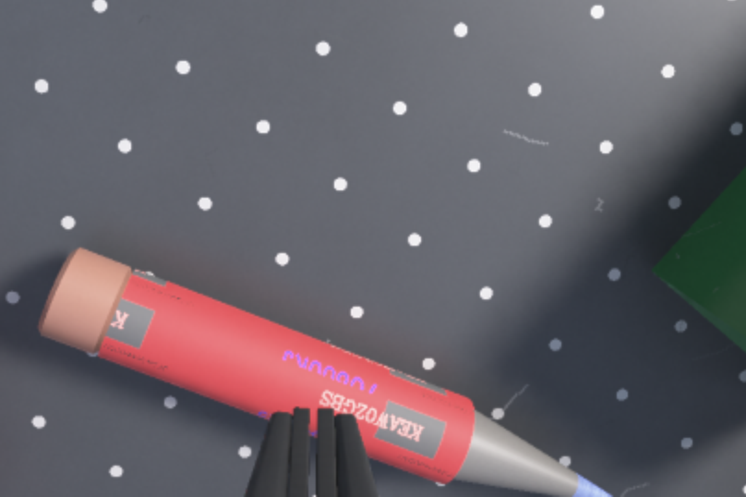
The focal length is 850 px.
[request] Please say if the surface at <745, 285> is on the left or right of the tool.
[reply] Right.
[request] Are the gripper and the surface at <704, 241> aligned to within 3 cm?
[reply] No.
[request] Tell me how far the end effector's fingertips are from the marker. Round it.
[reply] ~5 cm.
